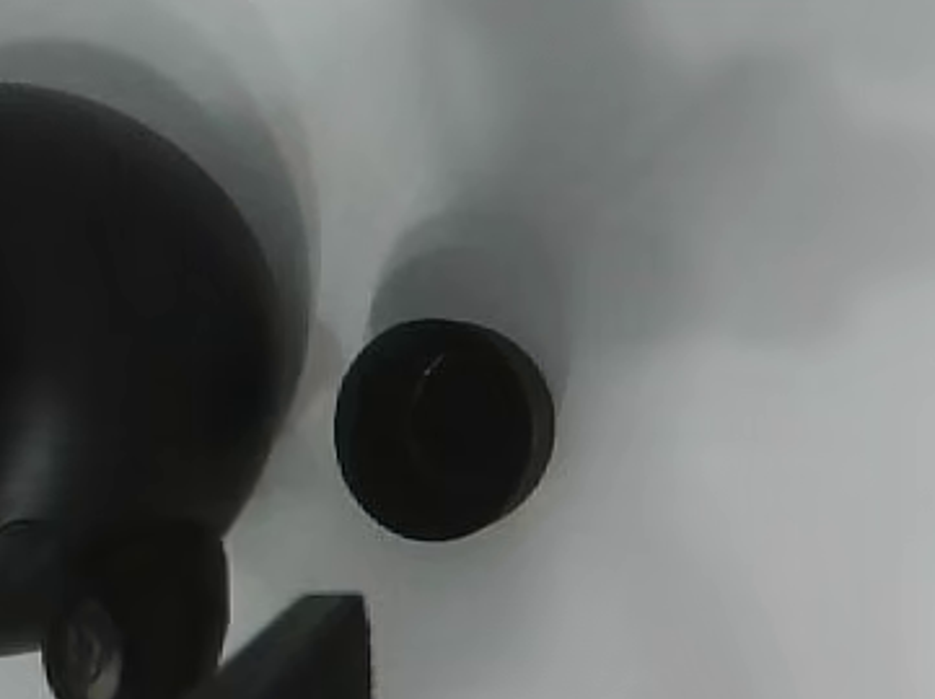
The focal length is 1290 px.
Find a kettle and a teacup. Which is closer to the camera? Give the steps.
Kettle: pixel (42, 363), depth ≈ 26.2 cm
Teacup: pixel (446, 431), depth ≈ 31.1 cm
Compare the depths: 26.2 < 31.1
Closer to the camera: kettle
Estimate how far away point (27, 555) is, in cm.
26.4
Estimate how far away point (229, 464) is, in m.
0.298
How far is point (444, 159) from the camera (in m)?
0.323
